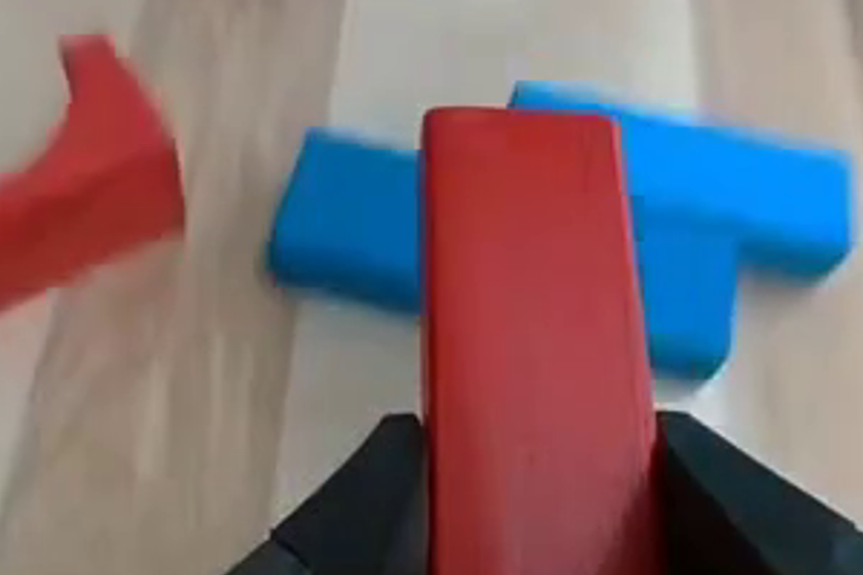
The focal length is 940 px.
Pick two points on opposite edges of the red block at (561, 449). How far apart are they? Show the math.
True span ~ 2.2 cm
Opposite edges: (434, 452), (652, 448)
Span in pixels = sqrt((652 - 434)**2 + (452 - 448)**2) = 218 px
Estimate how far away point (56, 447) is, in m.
0.164
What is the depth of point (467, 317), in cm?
10.1
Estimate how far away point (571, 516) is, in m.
0.092
